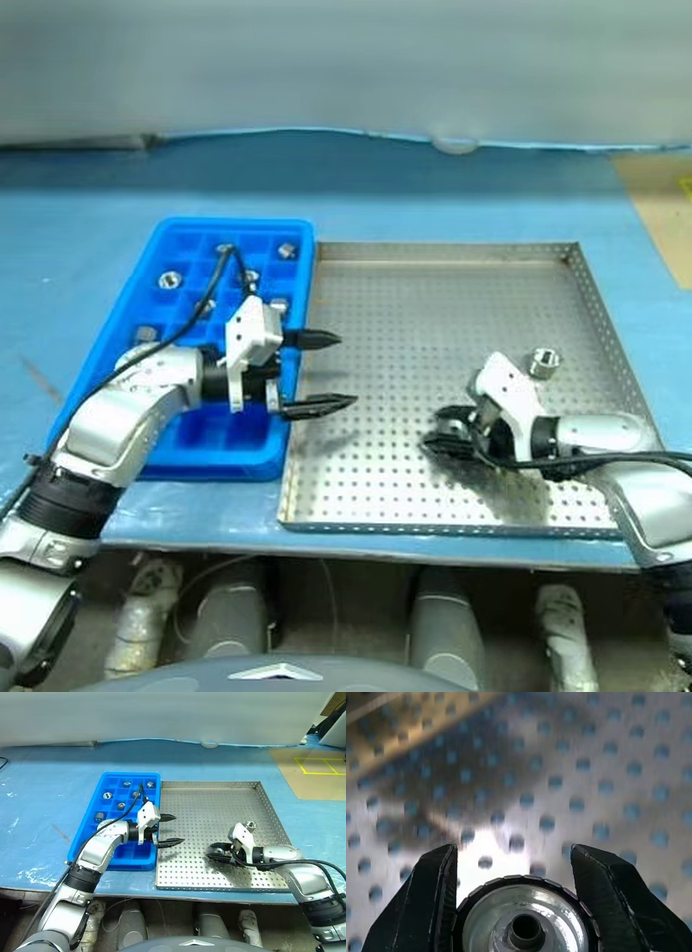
- In this picture, how far from the camera is the spot at 549,756 (cm)? Round it.
= 17
- How long would a straight line from the spot at 639,704 to the roller at pixel 524,943 be (cm)? Round it.
= 15
- At what distance from the camera does the roller at pixel 524,943 appear (cm)? Round it.
= 7
- Who's closer to the camera, the spot at 600,819 or the spot at 580,862?
= spot at 580,862
